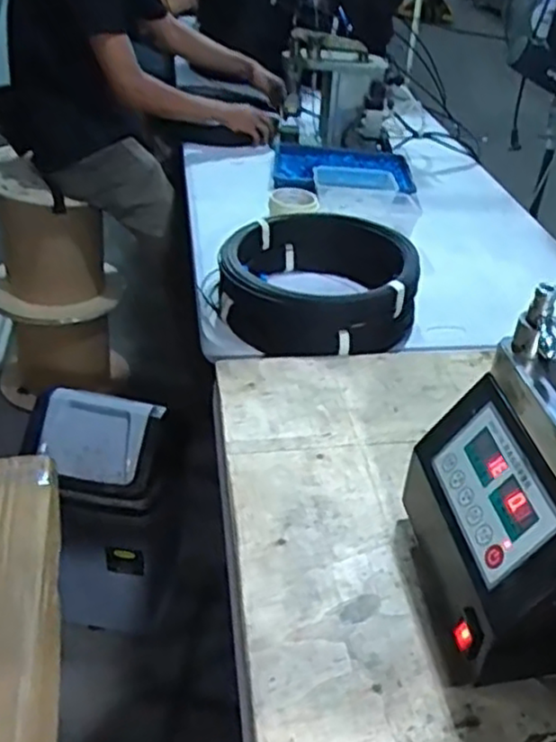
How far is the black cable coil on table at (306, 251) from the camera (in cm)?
110.5
